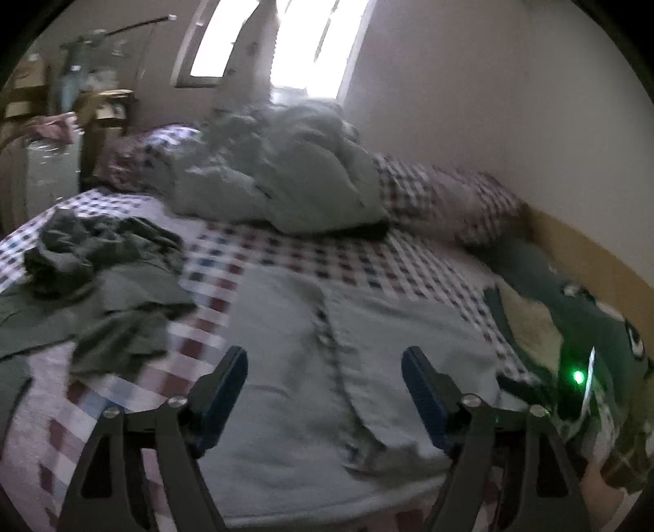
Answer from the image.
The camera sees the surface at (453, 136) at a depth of 1122 millimeters.
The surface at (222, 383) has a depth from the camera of 83 millimeters.
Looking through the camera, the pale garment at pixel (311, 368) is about 225 millimeters away.
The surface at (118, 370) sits 163 millimeters from the camera.
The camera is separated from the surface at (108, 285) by 219 millimeters.
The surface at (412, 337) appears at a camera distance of 274 millimeters.
